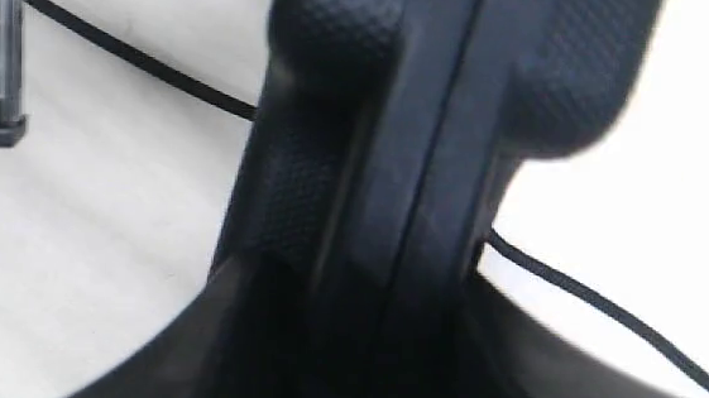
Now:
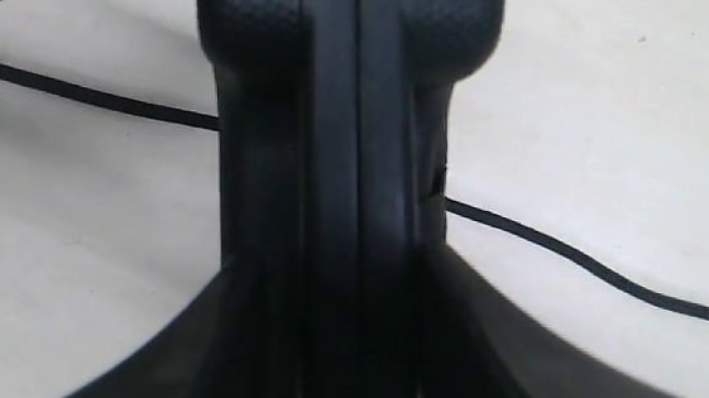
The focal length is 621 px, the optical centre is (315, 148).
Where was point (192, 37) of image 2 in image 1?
hidden
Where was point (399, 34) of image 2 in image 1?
moved
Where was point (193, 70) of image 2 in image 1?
hidden
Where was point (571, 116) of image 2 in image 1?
out of view
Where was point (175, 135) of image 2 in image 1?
hidden
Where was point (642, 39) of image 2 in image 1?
out of view
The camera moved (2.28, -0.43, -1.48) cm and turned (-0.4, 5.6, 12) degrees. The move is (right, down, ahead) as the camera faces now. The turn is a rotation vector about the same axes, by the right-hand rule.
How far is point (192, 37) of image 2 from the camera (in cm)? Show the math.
Same point in image 1: hidden, so can't triangulate
Depth: about 31.2 cm
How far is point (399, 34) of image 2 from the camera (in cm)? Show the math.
Same point in image 1: it moved, so can't triangulate
Depth: about 10.6 cm
